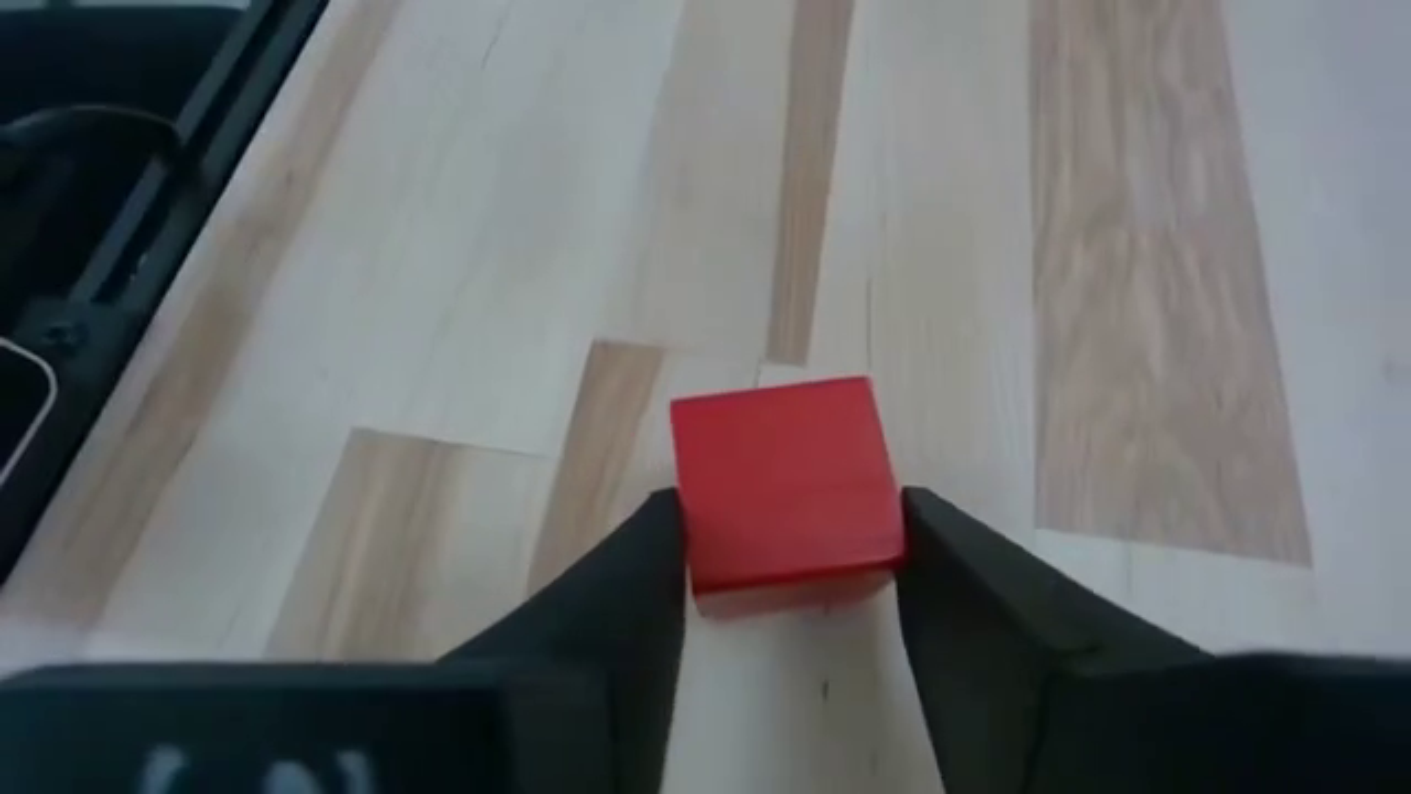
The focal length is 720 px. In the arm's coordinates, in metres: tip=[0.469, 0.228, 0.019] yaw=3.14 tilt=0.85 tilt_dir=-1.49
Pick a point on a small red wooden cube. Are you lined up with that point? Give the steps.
Small red wooden cube: pixel (785, 479)
Going straight down, the gripper lands at: (784, 523)
Offset right in the picture ~ 0.001 m
Offset up in the picture ~ 0.002 m
Picture right, in the arm's axes = (cos(yaw), sin(yaw)) = (cos(3.14), sin(3.14)) = (-1.000, 0.002)
Picture up, in the arm's axes = (-sin(yaw), cos(yaw)) = (-0.002, -1.000)
Move = offset right * picture right + offset up * picture up = 0.001 * (-1.000, 0.002) + 0.002 * (-0.002, -1.000) = (-0.001, -0.002) m
New position = tip + move = (0.469, 0.228) + (-0.001, -0.002) = (0.468, 0.226) m
Length of the move = sqrt((-0.001)**2 + (-0.002)**2) = 0.002 m
Lined up (within 0.02 m)? 0.002 < 0.02, so yes
